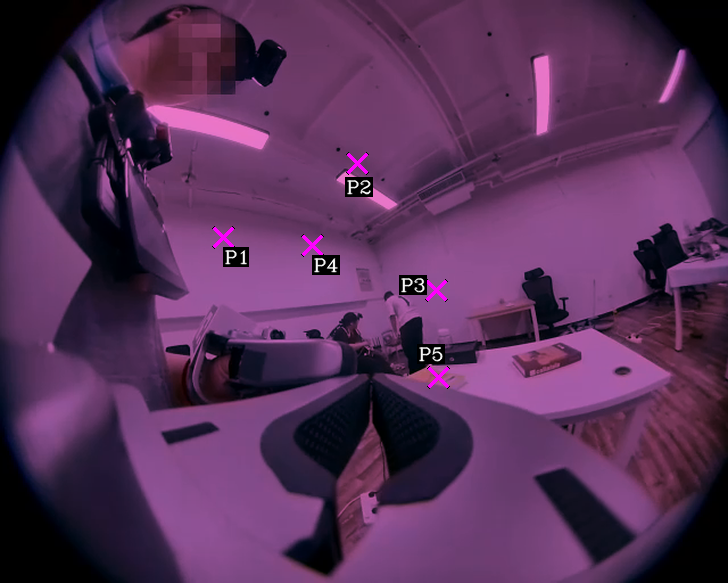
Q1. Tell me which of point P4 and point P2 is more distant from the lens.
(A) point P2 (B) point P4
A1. B

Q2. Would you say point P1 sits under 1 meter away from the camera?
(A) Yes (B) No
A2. B

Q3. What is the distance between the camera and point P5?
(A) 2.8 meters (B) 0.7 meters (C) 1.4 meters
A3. B

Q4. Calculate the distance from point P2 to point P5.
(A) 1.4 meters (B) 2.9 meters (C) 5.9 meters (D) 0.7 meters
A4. B

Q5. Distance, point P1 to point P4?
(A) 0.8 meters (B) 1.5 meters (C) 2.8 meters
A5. B

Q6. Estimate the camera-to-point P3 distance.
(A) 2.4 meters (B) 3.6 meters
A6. B

